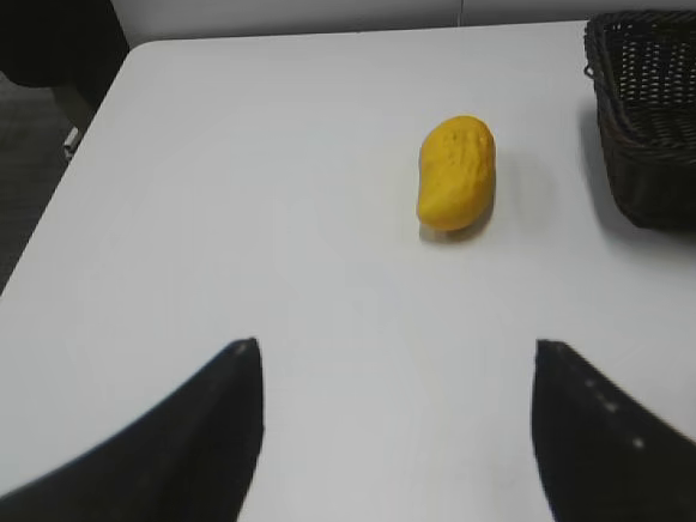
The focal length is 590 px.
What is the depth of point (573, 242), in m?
0.458
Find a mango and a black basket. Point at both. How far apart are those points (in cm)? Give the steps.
Mango: at (455, 173), depth ≈ 44.2 cm
Black basket: at (683, 110), depth ≈ 53.6 cm
Difference in the image plane ≈ 22.6 cm
Depth difference = 53.6 - 44.2 = 9.4 cm
Straight-line distance = √(difference in the image plane² + depth difference²) = √(22.6² + 9.4²) = 24.5 cm
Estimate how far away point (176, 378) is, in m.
0.395
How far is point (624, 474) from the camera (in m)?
0.078
